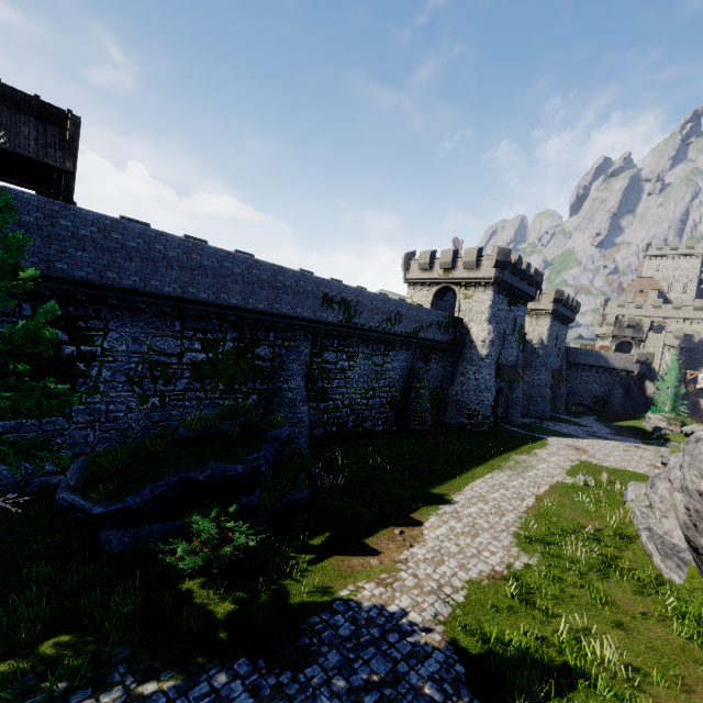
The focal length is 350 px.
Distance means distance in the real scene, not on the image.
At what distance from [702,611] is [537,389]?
1599 inches

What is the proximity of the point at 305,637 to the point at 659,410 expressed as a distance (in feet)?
194

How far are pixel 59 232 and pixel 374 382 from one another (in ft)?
64.8

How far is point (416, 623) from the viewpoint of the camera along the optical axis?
29.1ft

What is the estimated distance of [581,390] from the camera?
59188mm

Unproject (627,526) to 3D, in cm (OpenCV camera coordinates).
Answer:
(1159, 735, 1474)

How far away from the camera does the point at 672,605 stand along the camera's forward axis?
952 cm

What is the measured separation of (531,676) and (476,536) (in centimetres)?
552

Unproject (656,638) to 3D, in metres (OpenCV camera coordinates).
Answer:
(7.85, 7.39, 9.05)

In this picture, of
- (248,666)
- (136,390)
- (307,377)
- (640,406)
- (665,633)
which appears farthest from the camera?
(640,406)

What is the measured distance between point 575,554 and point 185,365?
17.6 meters

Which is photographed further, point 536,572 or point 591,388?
point 591,388

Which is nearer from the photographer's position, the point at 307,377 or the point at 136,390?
the point at 136,390

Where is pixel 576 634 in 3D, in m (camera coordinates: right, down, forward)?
(5.87, 7.39, 9.19)

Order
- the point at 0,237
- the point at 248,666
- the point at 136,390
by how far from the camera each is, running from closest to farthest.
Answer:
1. the point at 0,237
2. the point at 248,666
3. the point at 136,390

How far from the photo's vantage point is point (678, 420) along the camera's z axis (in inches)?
1646

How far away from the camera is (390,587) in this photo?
10.1 m

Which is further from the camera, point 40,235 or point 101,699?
point 40,235

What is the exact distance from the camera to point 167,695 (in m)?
6.36

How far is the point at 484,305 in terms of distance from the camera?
33156mm

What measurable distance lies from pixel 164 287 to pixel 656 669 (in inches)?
758

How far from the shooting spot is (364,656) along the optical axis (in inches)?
306

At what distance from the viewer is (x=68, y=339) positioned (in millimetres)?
13148
